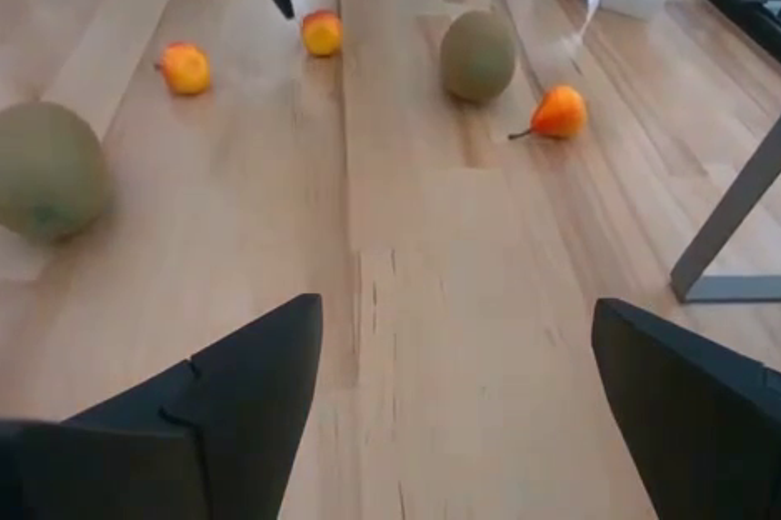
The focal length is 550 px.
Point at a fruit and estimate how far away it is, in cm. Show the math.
Position in the image: (40, 180)
Endpoints: (17, 106), (57, 238)
Size in the image = sqrt((57 - 17)**2 + (238 - 106)**2) = 138 px
Real size ~ 6.0 cm
Distance from the camera = focal length * real size / size in the image = 550 * 6.0 / 138 = 23.9 cm
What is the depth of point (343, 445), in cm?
20.2
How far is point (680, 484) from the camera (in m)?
0.080
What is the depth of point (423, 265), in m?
0.268
